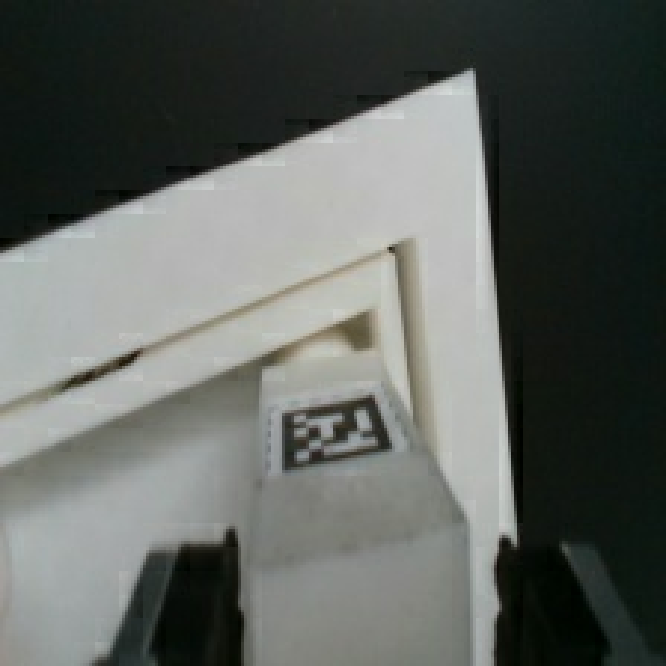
depth at the surface at (590, 156) (metres) ... 0.154
camera-to-surface at (613, 162) distance (metres) ... 0.155
the surface at (450, 569) depth (metres) ... 0.063
